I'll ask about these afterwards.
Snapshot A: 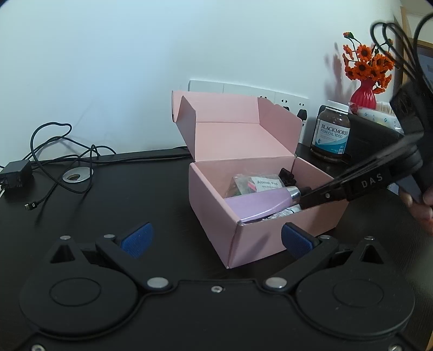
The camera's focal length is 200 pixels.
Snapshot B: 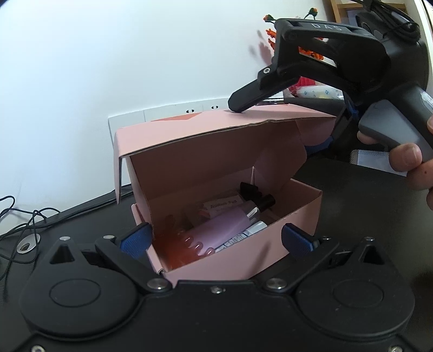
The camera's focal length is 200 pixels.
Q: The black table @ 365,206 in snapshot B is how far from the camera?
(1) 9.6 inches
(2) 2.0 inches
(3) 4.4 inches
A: (1)
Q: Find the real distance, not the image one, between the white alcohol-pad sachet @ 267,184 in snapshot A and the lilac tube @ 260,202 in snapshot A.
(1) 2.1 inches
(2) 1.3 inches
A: (1)
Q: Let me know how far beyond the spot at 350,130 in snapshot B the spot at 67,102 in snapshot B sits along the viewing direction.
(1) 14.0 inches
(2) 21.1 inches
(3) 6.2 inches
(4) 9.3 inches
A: (3)
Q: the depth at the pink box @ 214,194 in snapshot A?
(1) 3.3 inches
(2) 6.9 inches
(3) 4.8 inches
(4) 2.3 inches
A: (2)
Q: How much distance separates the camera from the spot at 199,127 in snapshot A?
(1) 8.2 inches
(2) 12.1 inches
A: (2)
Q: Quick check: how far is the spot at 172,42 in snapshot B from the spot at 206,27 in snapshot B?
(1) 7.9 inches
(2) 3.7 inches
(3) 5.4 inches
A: (3)
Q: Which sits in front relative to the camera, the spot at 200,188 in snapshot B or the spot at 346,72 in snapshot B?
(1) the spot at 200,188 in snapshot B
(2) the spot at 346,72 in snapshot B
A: (2)
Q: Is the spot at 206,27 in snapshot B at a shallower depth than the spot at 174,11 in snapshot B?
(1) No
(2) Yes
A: (1)
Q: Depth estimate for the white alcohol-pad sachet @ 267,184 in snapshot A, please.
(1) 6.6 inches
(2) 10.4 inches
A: (2)
